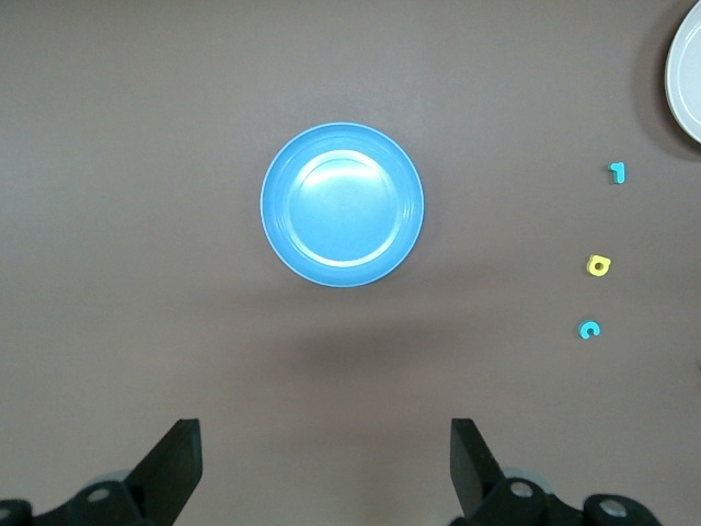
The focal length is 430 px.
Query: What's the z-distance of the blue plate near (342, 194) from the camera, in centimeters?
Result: 53.0 centimeters
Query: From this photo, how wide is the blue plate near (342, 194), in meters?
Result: 0.197 meters
